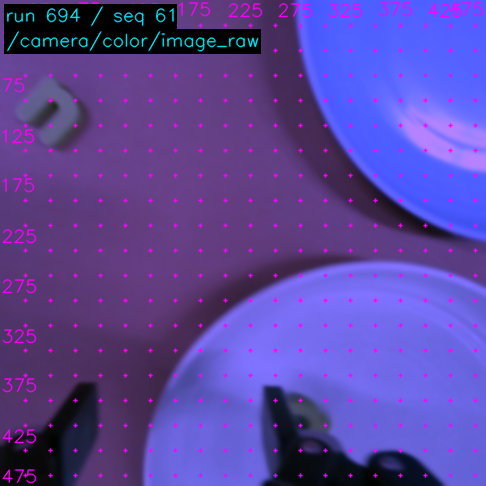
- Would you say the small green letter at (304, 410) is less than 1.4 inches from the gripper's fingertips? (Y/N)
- N.
